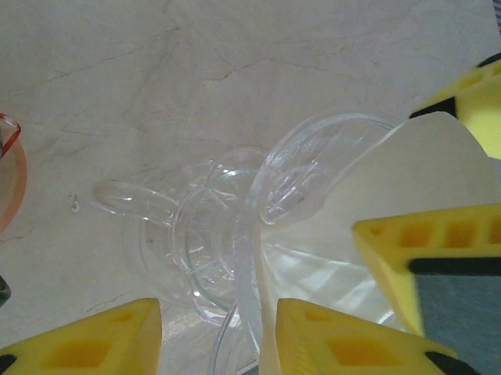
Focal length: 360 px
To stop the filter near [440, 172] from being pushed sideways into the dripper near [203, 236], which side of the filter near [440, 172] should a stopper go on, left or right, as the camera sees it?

left

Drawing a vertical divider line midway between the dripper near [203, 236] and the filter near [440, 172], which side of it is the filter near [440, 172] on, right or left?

right

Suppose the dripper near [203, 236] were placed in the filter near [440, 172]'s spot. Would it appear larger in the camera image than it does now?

yes

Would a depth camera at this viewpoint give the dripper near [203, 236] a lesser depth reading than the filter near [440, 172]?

no

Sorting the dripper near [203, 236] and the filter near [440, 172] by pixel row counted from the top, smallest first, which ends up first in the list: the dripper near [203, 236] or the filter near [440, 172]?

the filter

